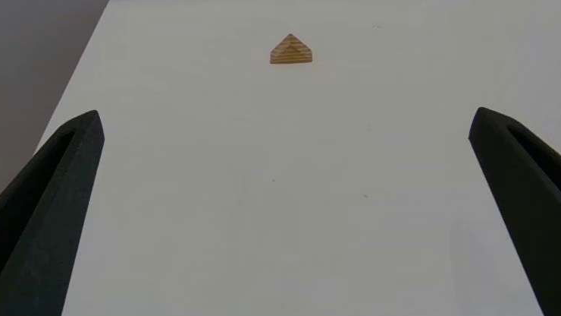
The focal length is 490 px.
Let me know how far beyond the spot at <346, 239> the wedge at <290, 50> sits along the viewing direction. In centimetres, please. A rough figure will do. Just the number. 17
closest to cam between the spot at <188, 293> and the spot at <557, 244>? spot at <557, 244>
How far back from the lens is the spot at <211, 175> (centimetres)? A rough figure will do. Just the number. 44
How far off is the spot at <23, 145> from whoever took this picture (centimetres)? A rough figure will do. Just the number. 94
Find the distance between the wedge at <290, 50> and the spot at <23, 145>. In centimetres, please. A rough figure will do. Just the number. 65
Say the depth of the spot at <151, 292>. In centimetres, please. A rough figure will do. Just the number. 36
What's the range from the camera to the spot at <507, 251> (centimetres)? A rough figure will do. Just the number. 37
